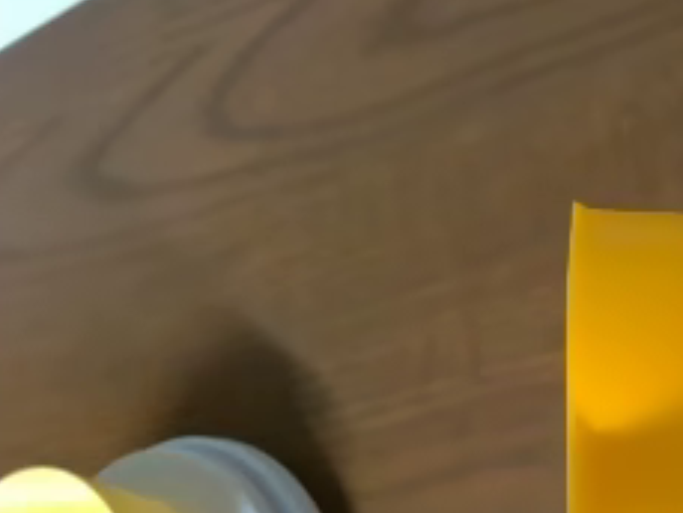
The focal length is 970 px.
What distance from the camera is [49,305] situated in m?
0.54

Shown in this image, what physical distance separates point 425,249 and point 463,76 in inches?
2.84

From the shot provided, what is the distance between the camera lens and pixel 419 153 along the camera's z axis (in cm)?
40.2

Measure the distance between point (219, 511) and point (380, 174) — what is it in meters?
0.15

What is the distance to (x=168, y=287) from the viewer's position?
1.583 feet

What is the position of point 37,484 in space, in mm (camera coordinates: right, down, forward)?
(-105, 82, 373)

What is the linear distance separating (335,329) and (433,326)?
4.9 centimetres

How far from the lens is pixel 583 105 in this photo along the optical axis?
0.36 metres

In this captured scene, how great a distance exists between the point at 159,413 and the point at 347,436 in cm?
11.1

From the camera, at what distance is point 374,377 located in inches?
15.41

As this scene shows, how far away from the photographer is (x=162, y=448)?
1.344ft

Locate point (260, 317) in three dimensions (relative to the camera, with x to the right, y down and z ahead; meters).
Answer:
(-0.033, 0.027, 0.439)

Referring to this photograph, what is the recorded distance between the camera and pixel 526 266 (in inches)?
14.03

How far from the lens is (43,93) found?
58.1cm

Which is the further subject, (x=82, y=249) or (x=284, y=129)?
(x=82, y=249)

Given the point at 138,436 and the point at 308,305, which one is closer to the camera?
the point at 308,305

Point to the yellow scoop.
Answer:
(663, 395)

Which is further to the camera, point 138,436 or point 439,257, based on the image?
point 138,436
